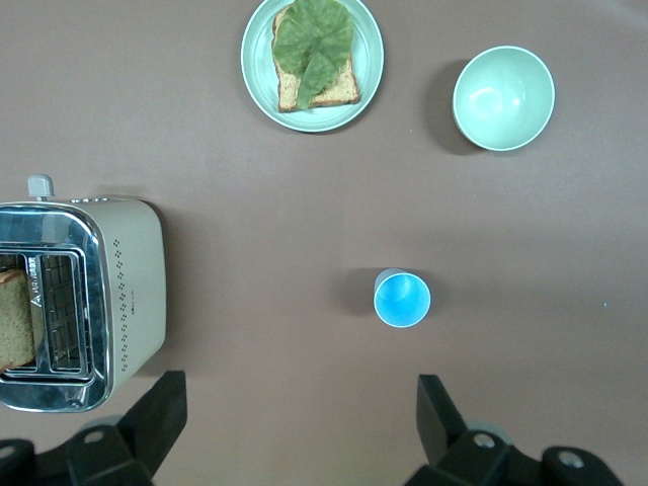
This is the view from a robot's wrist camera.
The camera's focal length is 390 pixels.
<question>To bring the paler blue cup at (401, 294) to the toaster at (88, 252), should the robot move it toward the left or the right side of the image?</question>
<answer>left</answer>
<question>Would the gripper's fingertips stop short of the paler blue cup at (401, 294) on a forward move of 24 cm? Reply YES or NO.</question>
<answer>YES</answer>
